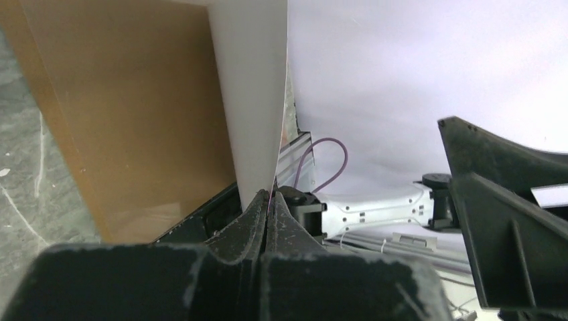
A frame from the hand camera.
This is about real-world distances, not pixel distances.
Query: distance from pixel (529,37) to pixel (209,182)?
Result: 572 mm
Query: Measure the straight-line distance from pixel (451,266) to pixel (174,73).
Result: 709 mm
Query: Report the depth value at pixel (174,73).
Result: 377 mm
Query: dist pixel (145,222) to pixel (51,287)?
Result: 362 mm
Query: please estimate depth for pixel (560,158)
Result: 209 mm
